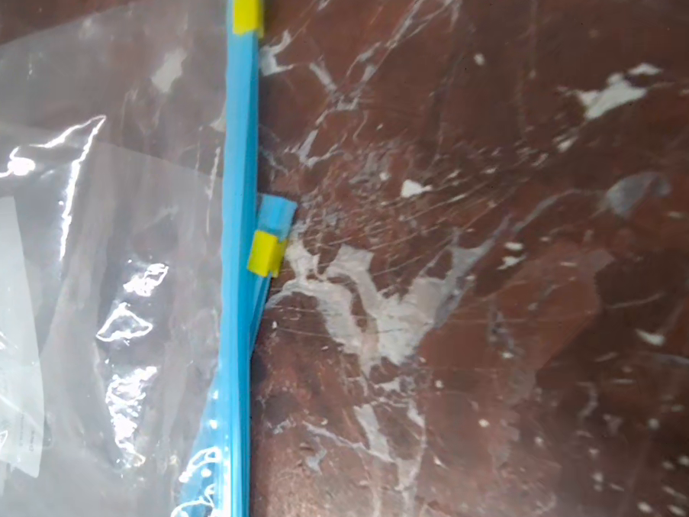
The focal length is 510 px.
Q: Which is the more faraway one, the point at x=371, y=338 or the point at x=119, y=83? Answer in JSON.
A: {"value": "point at x=119, y=83"}
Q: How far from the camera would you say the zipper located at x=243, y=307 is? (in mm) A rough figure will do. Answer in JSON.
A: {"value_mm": 181}
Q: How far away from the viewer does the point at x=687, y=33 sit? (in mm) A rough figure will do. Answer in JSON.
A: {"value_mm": 140}
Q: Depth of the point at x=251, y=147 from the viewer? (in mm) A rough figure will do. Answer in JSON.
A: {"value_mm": 183}
